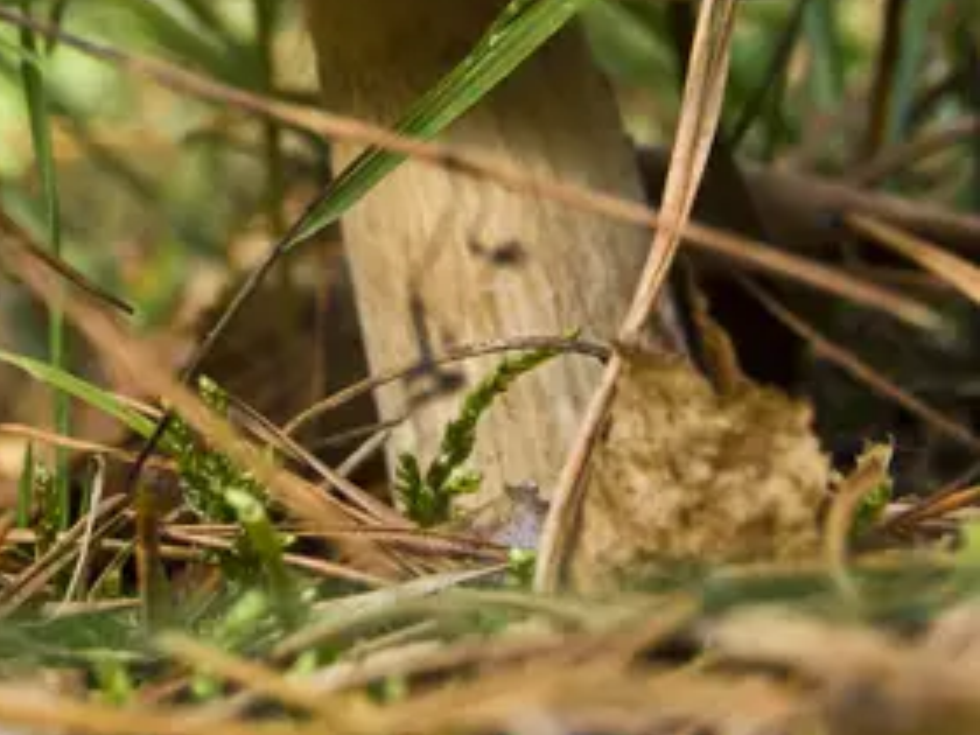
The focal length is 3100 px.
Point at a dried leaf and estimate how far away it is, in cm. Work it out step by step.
Position in the image: (698, 470)
Edges: (582, 505), (813, 439)
Size in pixels = sqrt((813 - 582)**2 + (505 - 439)**2) = 240 px
True size ~ 2.0 cm
Depth = focal length * true size / size in pixels = 3100 * 2.0 / 240 = 25.8 cm
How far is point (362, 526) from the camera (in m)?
0.276
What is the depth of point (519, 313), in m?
0.321
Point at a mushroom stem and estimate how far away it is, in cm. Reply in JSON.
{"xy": [481, 229], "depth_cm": 32.3}
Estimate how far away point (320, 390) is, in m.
0.353
